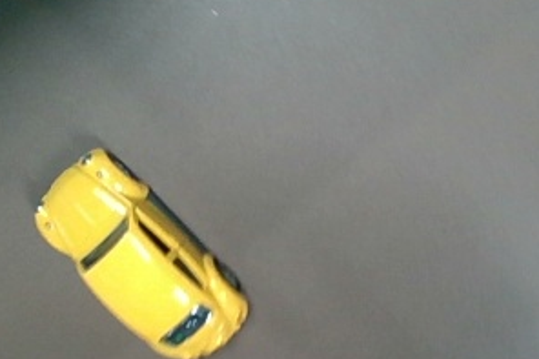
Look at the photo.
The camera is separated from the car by 299 mm.
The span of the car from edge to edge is 51 mm.
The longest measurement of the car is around 103 mm.
